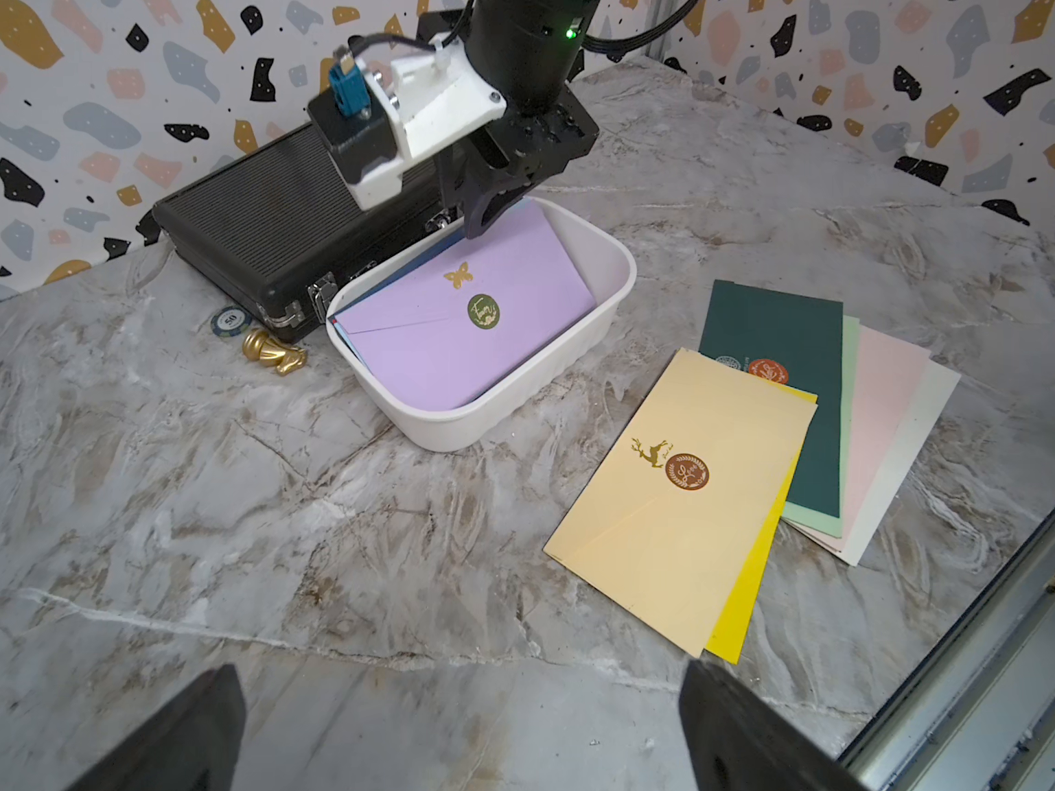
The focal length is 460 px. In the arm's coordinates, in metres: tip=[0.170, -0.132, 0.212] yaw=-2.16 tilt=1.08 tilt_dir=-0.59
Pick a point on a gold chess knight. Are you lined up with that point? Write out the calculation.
Gold chess knight: at (274, 352)
Spot straight below the gripper: (465, 744)
Offset right in the picture: about -0.165 m
Offset up in the picture: about 0.272 m
Picture right, in the arm's axes = (cos(yaw), sin(yaw)) = (cos(-2.16), sin(-2.16)) = (-0.556, -0.831)
Picture up, in the arm's axes = (-sin(yaw), cos(yaw)) = (0.831, -0.556)
Move = offset right * picture right + offset up * picture up = -0.165 * (-0.556, -0.831) + 0.272 * (0.831, -0.556) = (0.318, -0.014) m
New position = tip + move = (0.170, -0.132) + (0.318, -0.014) = (0.488, -0.146) m
Length of the move = sqrt(0.318^2 + (-0.014)^2) = 0.318 m
Lined up (within 0.02 m)? 0.318 >= 0.02, so no
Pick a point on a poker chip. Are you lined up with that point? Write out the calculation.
Poker chip: at (230, 318)
Spot straight below the gripper: (465, 744)
Offset right in the picture: about -0.223 m
Offset up in the picture: about 0.323 m
Picture right, in the arm's axes = (cos(yaw), sin(yaw)) = (cos(-2.16), sin(-2.16)) = (-0.556, -0.831)
Picture up, in the arm's axes = (-sin(yaw), cos(yaw)) = (0.831, -0.556)
Move = offset right * picture right + offset up * picture up = -0.223 * (-0.556, -0.831) + 0.323 * (0.831, -0.556) = (0.392, 0.006) m
New position = tip + move = (0.170, -0.132) + (0.392, 0.006) = (0.562, -0.126) m
Length of the move = sqrt(0.392^2 + 0.006^2) = 0.392 m
Lined up (within 0.02 m)? 0.392 >= 0.02, so no
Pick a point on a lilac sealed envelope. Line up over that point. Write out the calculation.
Lilac sealed envelope: at (440, 341)
Spot straight below the gripper: (465, 744)
Offset right in the picture: about -0.017 m
Offset up in the picture: about 0.246 m
Picture right, in the arm's axes = (cos(yaw), sin(yaw)) = (cos(-2.16), sin(-2.16)) = (-0.556, -0.831)
Picture up, in the arm's axes = (-sin(yaw), cos(yaw)) = (0.831, -0.556)
Move = offset right * picture right + offset up * picture up = -0.017 * (-0.556, -0.831) + 0.246 * (0.831, -0.556) = (0.214, -0.123) m
New position = tip + move = (0.170, -0.132) + (0.214, -0.123) = (0.384, -0.255) m
Length of the move = sqrt(0.214^2 + (-0.123)^2) = 0.247 m
Already lined up (within 0.02 m)? 0.247 >= 0.02, so no
